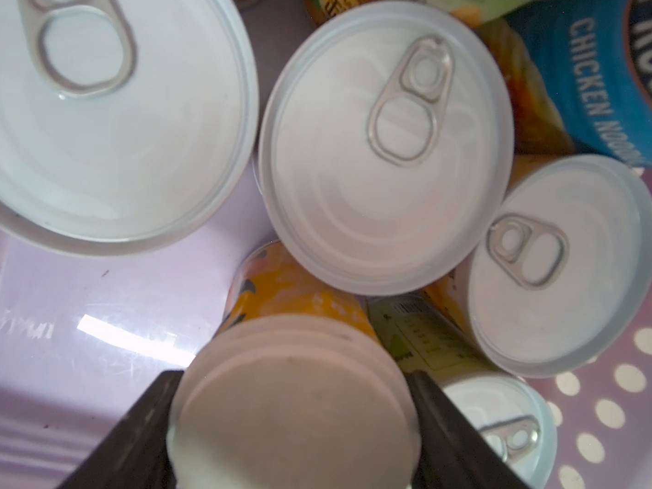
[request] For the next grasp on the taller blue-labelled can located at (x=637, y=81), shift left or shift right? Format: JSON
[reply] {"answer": "right"}
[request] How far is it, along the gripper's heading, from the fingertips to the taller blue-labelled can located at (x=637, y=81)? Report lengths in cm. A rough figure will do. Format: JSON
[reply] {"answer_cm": 2}
